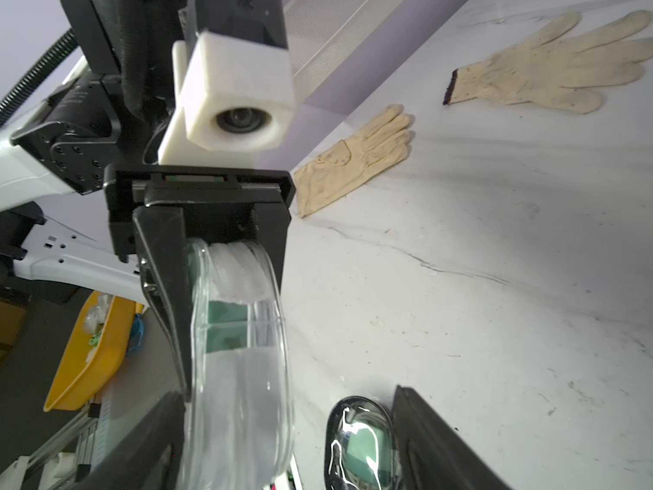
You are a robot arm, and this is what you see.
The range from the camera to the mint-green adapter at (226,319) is 5 in.
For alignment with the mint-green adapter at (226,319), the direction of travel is left.
